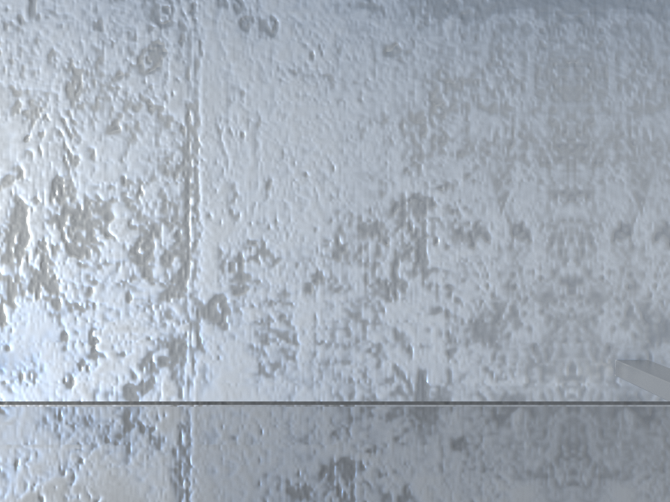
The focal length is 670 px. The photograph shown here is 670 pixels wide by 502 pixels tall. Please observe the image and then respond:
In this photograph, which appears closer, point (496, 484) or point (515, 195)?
point (496, 484)

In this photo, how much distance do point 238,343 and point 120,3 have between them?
13.5 inches

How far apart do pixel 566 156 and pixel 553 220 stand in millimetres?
62

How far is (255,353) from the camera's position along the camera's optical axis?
0.64m

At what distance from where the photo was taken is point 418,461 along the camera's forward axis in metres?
0.45

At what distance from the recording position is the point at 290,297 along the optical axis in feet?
2.09

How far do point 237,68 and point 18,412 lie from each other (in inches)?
14.1

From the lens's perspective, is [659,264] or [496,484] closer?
[496,484]

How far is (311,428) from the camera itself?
45cm

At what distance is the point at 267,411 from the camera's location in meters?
0.45

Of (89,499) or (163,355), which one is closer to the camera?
(89,499)

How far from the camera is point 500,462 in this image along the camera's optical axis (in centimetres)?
45

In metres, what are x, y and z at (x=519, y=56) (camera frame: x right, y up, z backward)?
(0.18, 0.19, -0.63)

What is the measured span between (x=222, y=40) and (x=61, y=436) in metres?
0.38

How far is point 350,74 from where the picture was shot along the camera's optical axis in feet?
2.09

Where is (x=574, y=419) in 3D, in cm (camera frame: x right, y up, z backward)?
(16, -11, -44)

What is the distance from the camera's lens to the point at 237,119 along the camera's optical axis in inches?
25.1

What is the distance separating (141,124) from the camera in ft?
2.10

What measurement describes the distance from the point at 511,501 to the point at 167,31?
1.67 ft

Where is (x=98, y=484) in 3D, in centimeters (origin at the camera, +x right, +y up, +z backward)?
(-16, -16, -45)

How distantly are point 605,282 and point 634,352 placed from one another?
0.23ft
